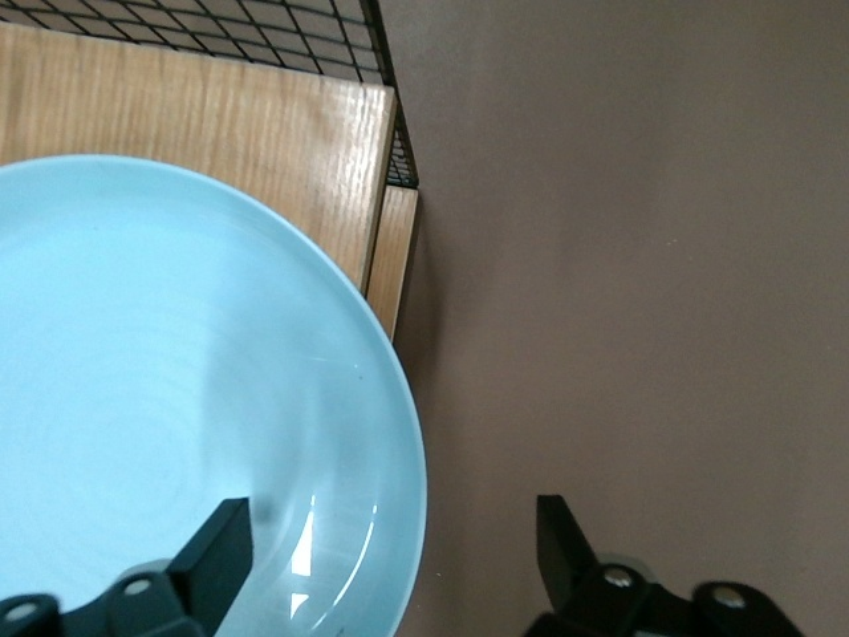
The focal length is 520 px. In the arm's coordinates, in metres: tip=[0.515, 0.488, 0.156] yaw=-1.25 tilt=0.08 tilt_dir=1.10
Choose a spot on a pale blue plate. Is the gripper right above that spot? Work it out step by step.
Pale blue plate: at (193, 361)
Going straight down, the gripper lands at: (393, 507)
Error right in the picture ≈ -0.059 m
Error up in the picture ≈ 0.048 m
Picture right, in the arm's axes = (cos(yaw), sin(yaw)) = (cos(-1.25), sin(-1.25)) = (0.315, -0.949)
Picture up, in the arm's axes = (-sin(yaw), cos(yaw)) = (0.949, 0.315)
Move = error right × picture right + error up × picture up = -0.059 × (0.315, -0.949) + 0.048 × (0.949, 0.315) = (0.027, 0.071) m
Goal = tip + move = (0.515, 0.488) + (0.027, 0.071) = (0.542, 0.559) m
Length of the move = √(0.027² + 0.071²) = 0.076 m
Lined up (within 0.02 m)? 0.076 ≥ 0.02, so no
